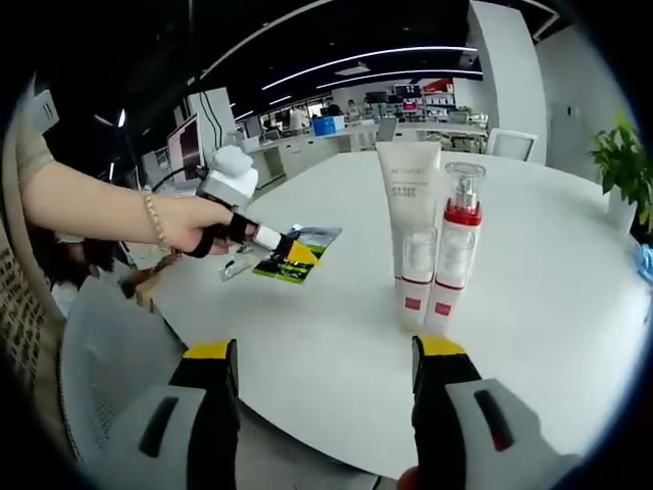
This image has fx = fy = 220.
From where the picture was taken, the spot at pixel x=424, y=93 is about 12ft away.
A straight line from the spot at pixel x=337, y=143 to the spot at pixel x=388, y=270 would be 9ft long.
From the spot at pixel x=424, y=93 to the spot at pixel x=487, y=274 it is 18ft.
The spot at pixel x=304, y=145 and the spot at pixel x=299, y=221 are 8ft apart.
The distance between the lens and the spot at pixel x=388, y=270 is 1ft.
